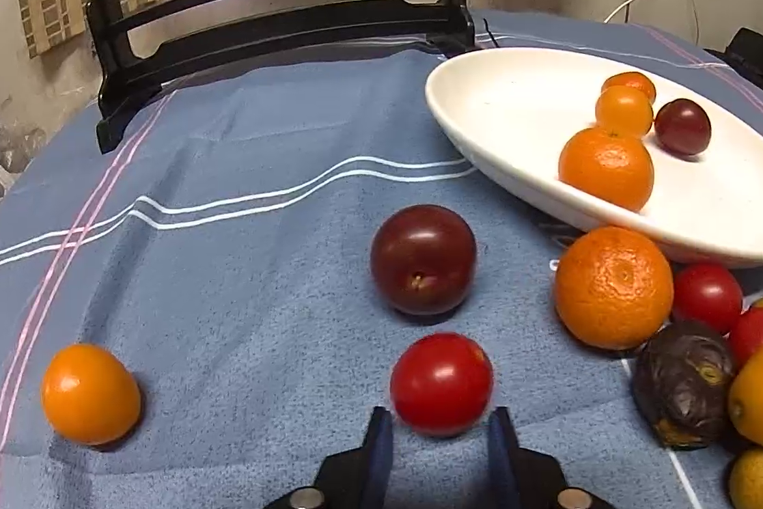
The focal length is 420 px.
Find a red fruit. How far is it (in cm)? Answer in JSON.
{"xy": [761, 326], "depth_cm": 12.1}
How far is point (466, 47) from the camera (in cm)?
31.5
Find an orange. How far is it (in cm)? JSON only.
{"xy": [613, 279], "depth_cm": 12.9}
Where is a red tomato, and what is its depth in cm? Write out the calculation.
Position in the image: (442, 381)
Edge pixels: (412, 428), (471, 340)
Span in the image = sqrt((471 - 412)**2 + (428 - 340)**2) = 106 px
True span ~ 2.9 cm
Depth = focal length * true span / span in the image = 420 * 2.9 / 106 = 11.5 cm
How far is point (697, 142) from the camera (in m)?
0.220
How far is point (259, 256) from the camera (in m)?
0.170
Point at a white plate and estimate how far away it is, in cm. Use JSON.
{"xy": [735, 205], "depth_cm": 20.7}
